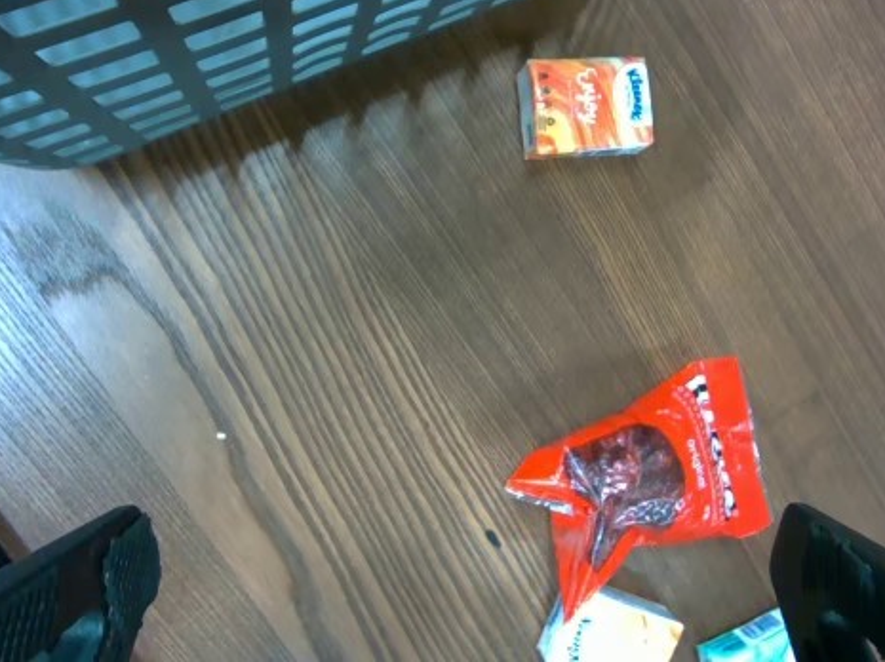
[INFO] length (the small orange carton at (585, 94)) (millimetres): 77
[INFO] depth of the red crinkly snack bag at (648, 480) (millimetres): 343
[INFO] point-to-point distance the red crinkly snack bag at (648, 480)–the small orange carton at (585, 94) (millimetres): 220
